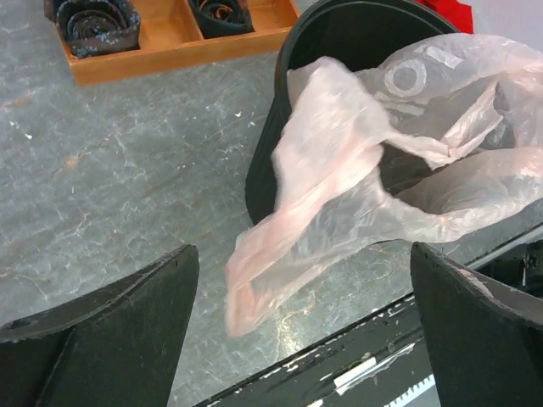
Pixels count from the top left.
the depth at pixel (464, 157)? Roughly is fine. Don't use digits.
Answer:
Twelve inches.
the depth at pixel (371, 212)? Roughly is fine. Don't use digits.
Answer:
Ten inches.
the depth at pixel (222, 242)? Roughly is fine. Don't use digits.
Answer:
Twenty inches.
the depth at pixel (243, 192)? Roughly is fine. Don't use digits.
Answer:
Twenty-one inches.
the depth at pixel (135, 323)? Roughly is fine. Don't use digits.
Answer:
Four inches.
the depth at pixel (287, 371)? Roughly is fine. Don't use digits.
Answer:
Nineteen inches.
